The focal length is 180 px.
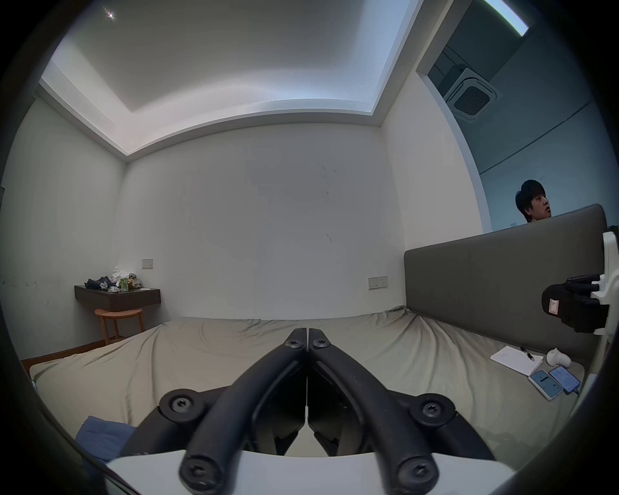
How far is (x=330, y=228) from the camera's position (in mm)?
1492

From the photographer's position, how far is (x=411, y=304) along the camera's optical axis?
1.298 meters

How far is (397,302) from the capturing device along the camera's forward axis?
1441mm

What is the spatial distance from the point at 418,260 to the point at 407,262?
165mm

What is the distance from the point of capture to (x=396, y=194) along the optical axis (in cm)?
155.1

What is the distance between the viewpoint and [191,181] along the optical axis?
4.905 feet

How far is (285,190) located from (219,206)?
0.604 metres

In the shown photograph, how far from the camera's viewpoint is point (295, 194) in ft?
4.972

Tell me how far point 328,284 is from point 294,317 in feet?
1.240

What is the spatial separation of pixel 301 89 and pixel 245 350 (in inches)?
90.50

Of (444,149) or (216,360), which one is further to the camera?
(444,149)

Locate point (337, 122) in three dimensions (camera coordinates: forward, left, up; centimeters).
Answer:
(162.2, -28.5, 132.5)

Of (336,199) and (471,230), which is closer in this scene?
(471,230)

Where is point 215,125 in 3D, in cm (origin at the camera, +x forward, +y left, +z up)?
(145.4, 96.7, 126.8)

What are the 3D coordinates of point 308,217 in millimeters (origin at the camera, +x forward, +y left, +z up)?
(1496, 10, 254)

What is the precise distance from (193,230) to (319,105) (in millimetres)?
1764

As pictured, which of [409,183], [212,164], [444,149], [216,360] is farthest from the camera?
[212,164]

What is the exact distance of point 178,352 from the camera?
2.238 feet

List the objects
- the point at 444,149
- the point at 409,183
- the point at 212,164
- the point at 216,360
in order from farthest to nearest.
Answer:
the point at 212,164 → the point at 409,183 → the point at 444,149 → the point at 216,360

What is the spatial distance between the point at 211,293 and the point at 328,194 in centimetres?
131.1

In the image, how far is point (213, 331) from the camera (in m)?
1.059

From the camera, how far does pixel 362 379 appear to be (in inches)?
2.33

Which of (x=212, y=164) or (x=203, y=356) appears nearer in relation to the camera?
(x=203, y=356)
